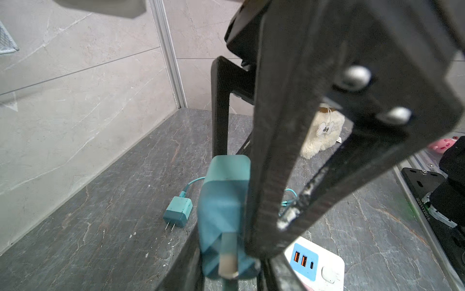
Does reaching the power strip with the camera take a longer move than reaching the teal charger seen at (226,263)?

yes

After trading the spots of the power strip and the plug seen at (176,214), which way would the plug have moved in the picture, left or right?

right

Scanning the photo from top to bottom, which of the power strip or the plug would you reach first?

the plug

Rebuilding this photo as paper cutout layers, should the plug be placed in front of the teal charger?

no

